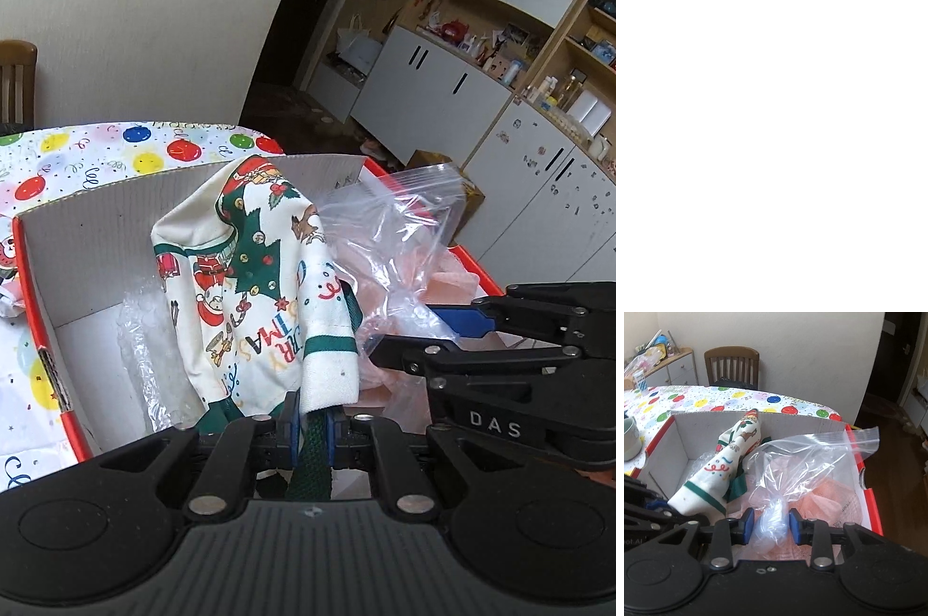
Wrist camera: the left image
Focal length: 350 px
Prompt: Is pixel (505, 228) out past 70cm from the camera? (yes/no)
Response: yes

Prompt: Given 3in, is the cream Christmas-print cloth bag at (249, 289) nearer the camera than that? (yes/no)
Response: no

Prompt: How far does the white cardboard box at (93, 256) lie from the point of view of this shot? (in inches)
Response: 8in

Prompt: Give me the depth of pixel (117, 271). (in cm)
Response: 21cm

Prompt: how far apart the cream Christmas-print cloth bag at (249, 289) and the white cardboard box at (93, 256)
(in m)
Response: 0.11m

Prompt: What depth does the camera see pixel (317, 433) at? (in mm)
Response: 116mm

